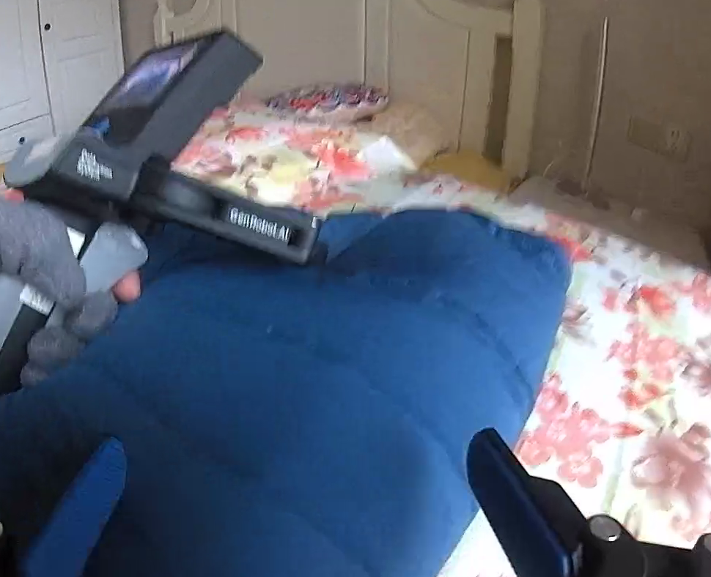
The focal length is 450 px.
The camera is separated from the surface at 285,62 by 138.5 cm.
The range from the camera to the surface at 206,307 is 17.4 cm.
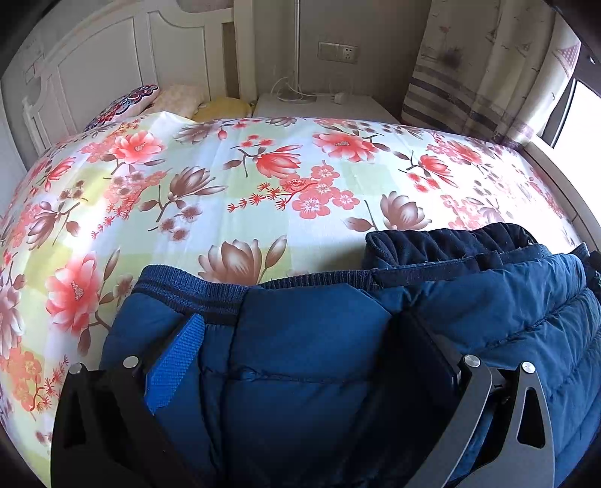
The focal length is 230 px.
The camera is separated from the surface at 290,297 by 11.1 cm.
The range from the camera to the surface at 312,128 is 28.8 cm.
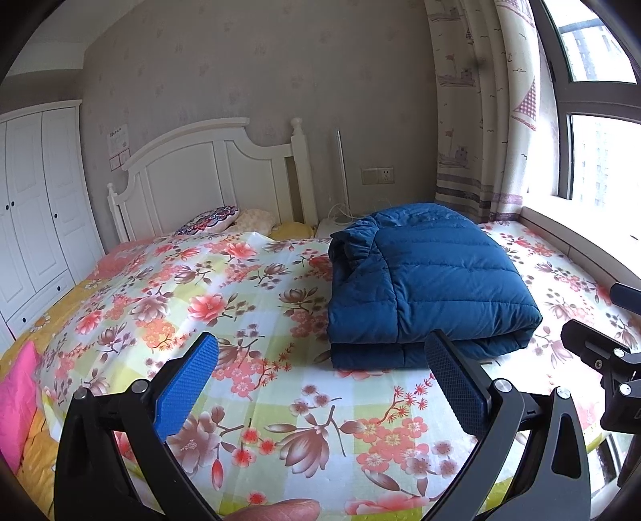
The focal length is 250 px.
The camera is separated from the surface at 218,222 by 101.8 cm.
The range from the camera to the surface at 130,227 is 141.0 cm.
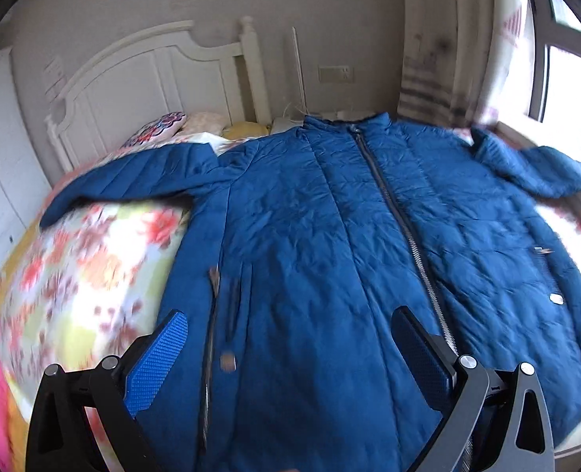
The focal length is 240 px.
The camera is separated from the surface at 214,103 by 103.1 cm.
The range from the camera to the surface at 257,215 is 29.0 cm.
